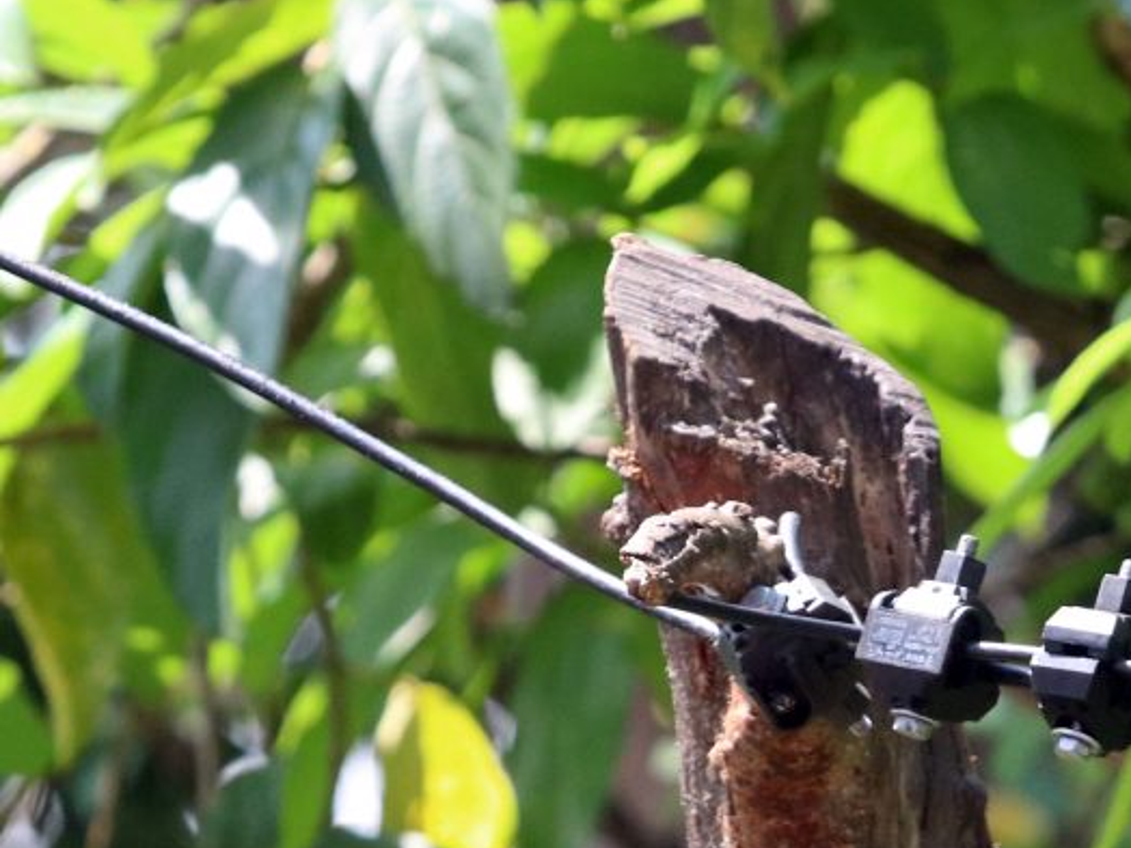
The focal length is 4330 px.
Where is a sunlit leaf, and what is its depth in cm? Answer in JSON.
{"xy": [434, 104], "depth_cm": 143.5}
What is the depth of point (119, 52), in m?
1.600
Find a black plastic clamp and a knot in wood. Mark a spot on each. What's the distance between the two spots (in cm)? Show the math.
Black plastic clamp: at (931, 648), depth ≈ 102.7 cm
Knot in wood: at (702, 553), depth ≈ 104.2 cm
Gap across the image ≈ 5.9 cm
Depth gap = 104.2 − 102.7 = 1.5 cm
Total distance = √(gap across the image² + depth gap²) = √(5.9² + 1.5²) = 6.1 cm
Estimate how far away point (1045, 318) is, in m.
1.679
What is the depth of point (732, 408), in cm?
108.9
